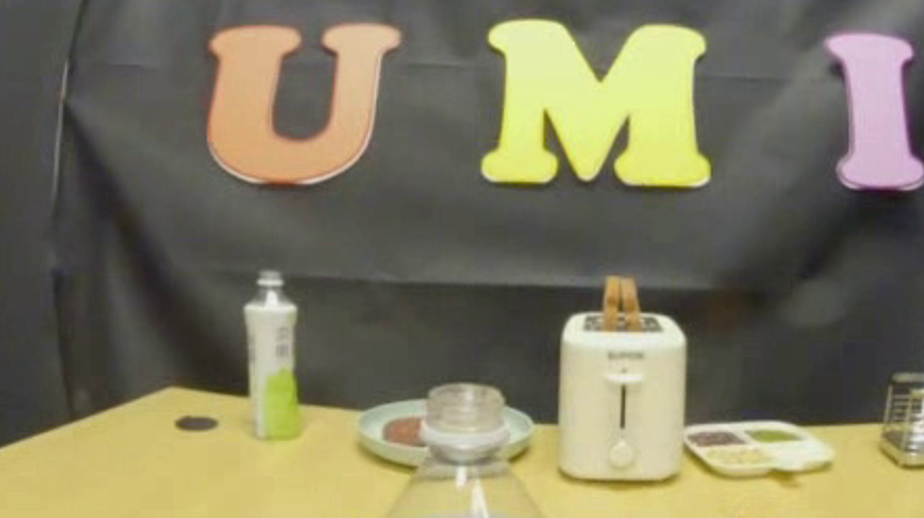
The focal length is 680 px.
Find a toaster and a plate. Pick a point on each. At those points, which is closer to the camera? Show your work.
Toaster: at (619, 366), depth ≈ 61.1 cm
Plate: at (379, 418), depth ≈ 74.9 cm
Depths: 61.1 < 74.9
Closer to the camera: toaster
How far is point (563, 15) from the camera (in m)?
0.94
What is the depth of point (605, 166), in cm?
93.6
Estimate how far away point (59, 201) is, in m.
0.85
